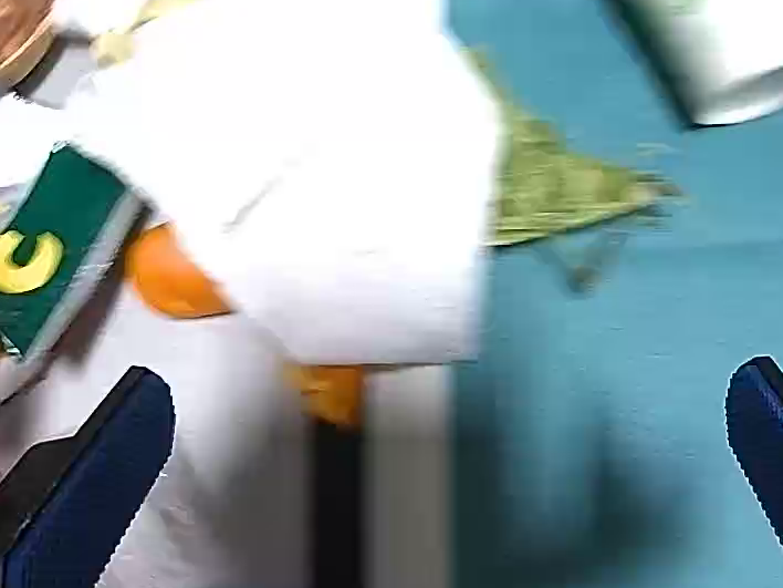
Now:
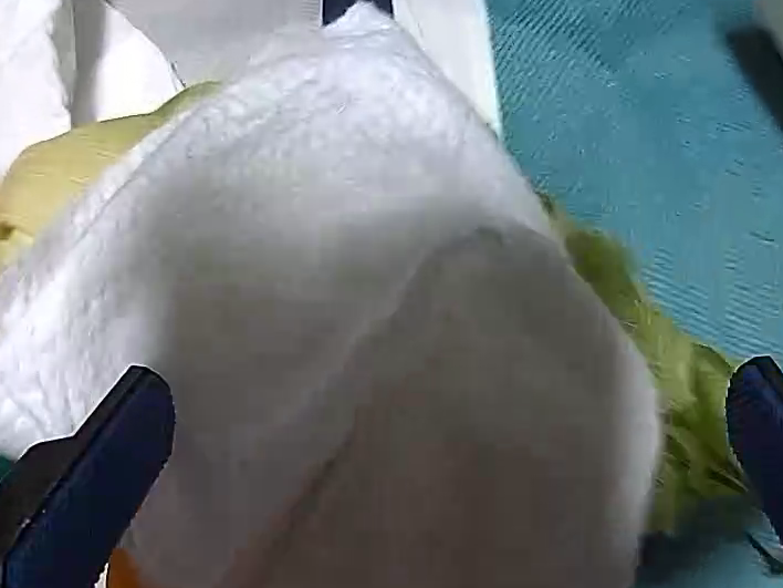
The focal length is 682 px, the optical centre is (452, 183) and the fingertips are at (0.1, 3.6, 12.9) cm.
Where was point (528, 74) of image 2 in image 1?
out of view
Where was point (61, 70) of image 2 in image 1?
out of view
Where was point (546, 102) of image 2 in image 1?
[476, 12]
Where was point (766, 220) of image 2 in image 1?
[603, 87]
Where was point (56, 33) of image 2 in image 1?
out of view
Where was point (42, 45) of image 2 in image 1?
out of view
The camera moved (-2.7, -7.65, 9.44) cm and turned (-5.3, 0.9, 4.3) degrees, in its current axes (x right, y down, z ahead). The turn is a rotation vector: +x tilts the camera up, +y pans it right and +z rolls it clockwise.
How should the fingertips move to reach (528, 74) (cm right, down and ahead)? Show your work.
In image 1: out of view, so can't triangulate
Estimated depth ~ 18.3 cm
Right of the camera = (x - centre x) * depth / focal length = (528 - 452) * 18.3 / 682 = 2.0 cm
Down from the camera = (y - centre y) * depth / focal length = (74 - 183) * 18.3 / 682 = -2.9 cm
From the fingertips = (right, down, depth) - fingertips = (2.0, -2.9, 18.3) - (0.1, 3.6, 12.9) = (1.9, -6.5, 5.4) cm
Between the fingers? no
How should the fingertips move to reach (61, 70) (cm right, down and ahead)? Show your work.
In image 1: out of view, so can't triangulate
Estimated depth ~ 16.4 cm
Right of the camera ~ -10.8 cm
Down from the camera ~ -3.1 cm
From the fingertips = (right, down, depth) - fingertips = (-10.8, -3.1, 16.4) - (0.1, 3.6, 12.9) = (-10.9, -6.7, 3.5) cm
Between the fingers? no
